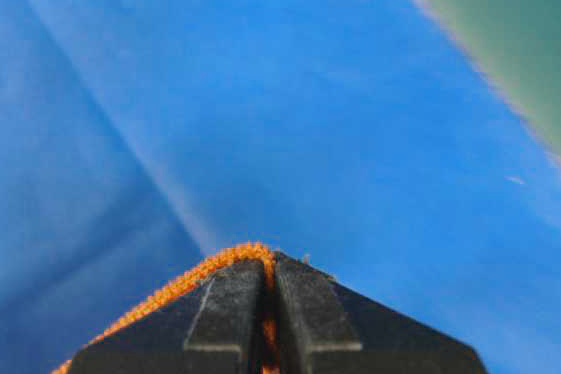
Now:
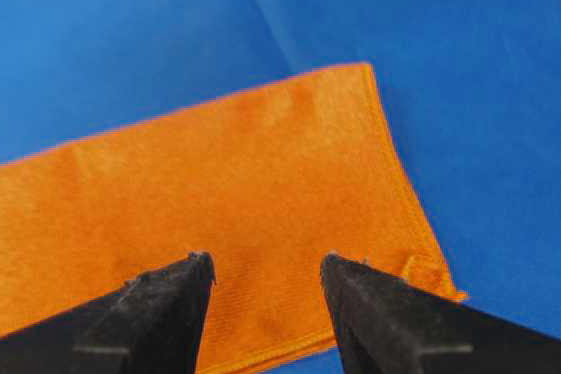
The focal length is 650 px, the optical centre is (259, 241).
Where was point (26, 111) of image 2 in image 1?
out of view
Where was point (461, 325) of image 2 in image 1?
on the gripper
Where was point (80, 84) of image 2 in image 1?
out of view
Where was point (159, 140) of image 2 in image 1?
out of view
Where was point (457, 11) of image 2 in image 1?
out of view
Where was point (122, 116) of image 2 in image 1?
out of view
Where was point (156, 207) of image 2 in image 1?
out of view
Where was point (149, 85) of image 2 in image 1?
out of view
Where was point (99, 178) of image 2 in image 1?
out of view
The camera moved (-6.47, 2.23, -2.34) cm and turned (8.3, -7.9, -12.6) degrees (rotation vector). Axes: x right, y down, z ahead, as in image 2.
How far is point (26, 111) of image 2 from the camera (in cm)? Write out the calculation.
Same point in image 1: out of view, so can't triangulate
Depth ≈ 33.9 cm
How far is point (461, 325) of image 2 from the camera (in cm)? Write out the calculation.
Same point in image 1: it moves with the camera, so can't triangulate
Depth ≈ 10.6 cm
